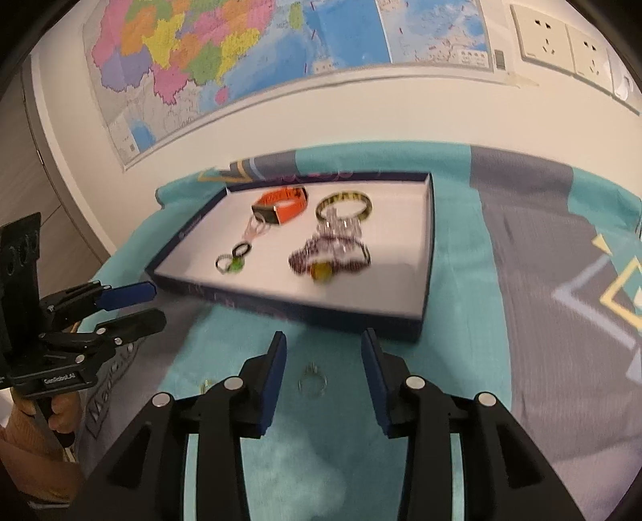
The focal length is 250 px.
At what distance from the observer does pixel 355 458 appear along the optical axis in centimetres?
10.6

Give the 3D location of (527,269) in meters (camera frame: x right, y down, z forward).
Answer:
(0.172, -0.007, 0.154)

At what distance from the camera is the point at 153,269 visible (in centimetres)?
25.1

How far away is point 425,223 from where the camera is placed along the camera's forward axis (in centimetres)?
22.3

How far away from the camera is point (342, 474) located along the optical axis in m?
0.10

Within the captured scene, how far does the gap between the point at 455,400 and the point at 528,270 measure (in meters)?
0.16

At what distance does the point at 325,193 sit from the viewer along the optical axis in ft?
0.95

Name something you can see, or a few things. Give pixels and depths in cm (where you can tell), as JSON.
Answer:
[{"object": "silver ring", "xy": [312, 382]}, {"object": "yellow-brown bangle", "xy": [344, 206]}, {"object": "shallow dark-blue tray", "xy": [427, 249]}, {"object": "map", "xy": [240, 60]}, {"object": "orange watch", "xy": [287, 206], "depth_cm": 26.5}]

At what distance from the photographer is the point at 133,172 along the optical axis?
531mm

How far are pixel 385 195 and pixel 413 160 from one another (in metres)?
0.08

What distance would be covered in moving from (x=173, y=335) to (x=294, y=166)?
0.29m

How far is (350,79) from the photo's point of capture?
24.8 cm

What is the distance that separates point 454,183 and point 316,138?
0.21 meters

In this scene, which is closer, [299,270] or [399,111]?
[299,270]

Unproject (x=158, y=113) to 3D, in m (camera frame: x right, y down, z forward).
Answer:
(-0.362, -0.361, 0.359)

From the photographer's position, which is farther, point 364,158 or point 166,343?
point 364,158

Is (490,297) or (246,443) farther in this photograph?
(490,297)

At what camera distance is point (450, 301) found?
0.526ft
